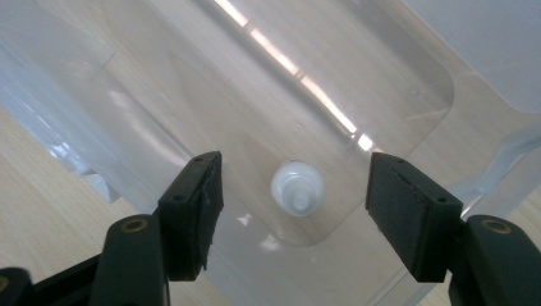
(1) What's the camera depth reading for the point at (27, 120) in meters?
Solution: Approximately 0.117 metres.
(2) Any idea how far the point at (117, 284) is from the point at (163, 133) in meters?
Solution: approx 0.179 metres
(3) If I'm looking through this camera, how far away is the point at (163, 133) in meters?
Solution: I'd say 0.215 metres.
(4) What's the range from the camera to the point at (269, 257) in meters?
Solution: Roughly 0.215 metres.
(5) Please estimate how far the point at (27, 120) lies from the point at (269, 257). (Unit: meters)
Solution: That's roughly 0.171 metres.
